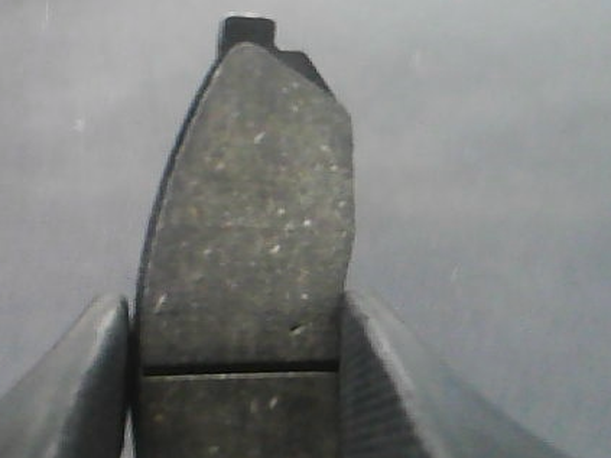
1. What's the camera depth reading for the spot at (458, 441)?
[1] 13.5 cm
[2] 8.1 cm
[3] 4.9 cm
[2]
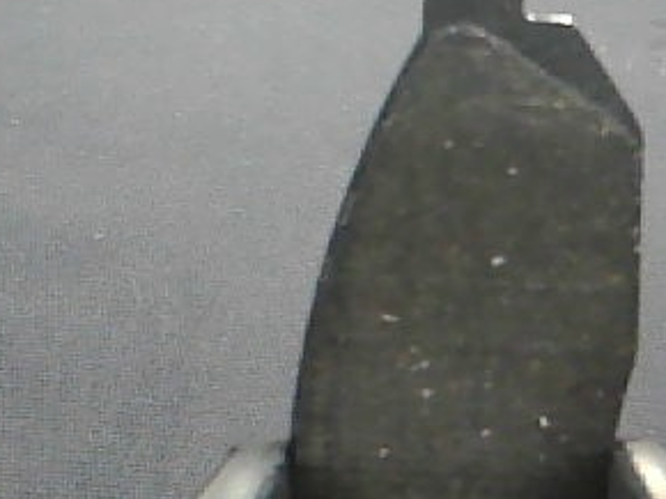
2. What's the camera depth reading for the spot at (33, 81)?
[1] 20.1 cm
[2] 111.1 cm
[3] 35.6 cm
[4] 62.8 cm
[4]
